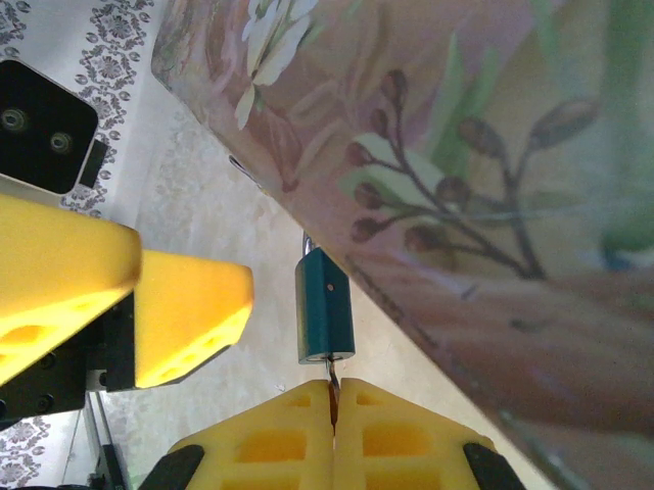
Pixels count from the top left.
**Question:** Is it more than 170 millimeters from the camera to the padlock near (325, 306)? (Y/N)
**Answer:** N.

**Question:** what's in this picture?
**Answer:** A wrist or gripper camera view of yellow gripper fingers by a teal padlock with a key in it, next to a box-like object with a painted floral pattern, with more yellow fingers and a black device at the left.

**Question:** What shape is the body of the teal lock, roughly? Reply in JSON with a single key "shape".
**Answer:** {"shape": "rectangular"}

